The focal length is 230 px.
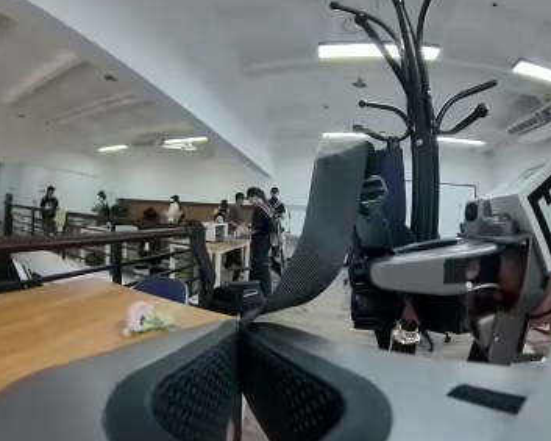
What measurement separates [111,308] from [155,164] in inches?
206.48

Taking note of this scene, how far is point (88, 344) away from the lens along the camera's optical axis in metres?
0.53

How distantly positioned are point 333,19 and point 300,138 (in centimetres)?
314.3

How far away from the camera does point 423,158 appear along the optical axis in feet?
1.31

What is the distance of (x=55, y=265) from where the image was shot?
9.298 feet

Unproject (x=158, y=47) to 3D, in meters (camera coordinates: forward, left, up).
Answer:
(1.474, 0.909, 1.403)

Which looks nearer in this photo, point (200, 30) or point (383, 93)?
point (200, 30)

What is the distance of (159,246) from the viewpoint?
3110 mm

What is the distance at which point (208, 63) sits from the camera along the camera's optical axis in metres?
2.32

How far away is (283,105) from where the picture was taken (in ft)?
14.07

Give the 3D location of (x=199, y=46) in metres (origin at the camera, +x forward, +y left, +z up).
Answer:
(2.085, 0.781, 1.898)

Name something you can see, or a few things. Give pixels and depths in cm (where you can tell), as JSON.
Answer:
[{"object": "rack", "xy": [420, 102], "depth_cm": 39.2}, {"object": "strap", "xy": [327, 215]}]

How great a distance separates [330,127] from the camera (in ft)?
16.79

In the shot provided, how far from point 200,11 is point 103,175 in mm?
4444

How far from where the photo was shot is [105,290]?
967mm

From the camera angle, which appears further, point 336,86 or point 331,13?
point 336,86

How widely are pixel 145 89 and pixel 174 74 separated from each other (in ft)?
1.14

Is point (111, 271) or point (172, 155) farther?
point (172, 155)
